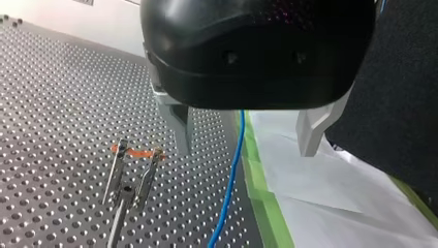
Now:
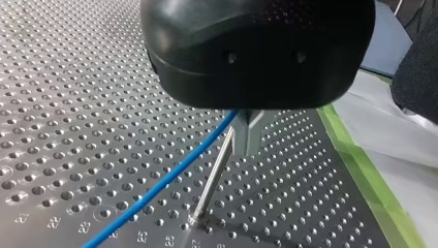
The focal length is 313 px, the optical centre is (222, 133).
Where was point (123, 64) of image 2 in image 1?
[61, 125]
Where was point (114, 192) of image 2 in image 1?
out of view
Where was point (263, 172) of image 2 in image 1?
[175, 226]
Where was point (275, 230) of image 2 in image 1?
out of view
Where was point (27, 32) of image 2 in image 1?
out of view
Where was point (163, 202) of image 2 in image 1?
out of view
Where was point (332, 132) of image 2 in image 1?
[250, 180]
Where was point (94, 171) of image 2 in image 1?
[18, 238]
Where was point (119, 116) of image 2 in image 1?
[48, 181]
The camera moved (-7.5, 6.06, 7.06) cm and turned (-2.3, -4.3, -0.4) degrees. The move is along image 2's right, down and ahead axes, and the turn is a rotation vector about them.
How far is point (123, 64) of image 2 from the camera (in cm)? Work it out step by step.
Same point in image 1: (61, 125)
Lens distortion: small
With the camera's turn undone = (61, 125) rotated by (2.3, 4.3, 0.4) degrees = (89, 112)
Disparity in y = 112 − 64 = 48 px
Pixels from centre = 112 − 133 = -21 px
Depth = (focal length × move down − pixels from centre × move ahead) ÷ disparity = (313 × 6.06 − (-21) × 7.06) ÷ 48 = (1896.78 − (-148.26)) ÷ 48 = 2045.04 ÷ 48 = 42.6 cm
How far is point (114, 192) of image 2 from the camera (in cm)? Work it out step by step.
Same point in image 1: out of view, so can't triangulate
Depth ≈ 25.1 cm
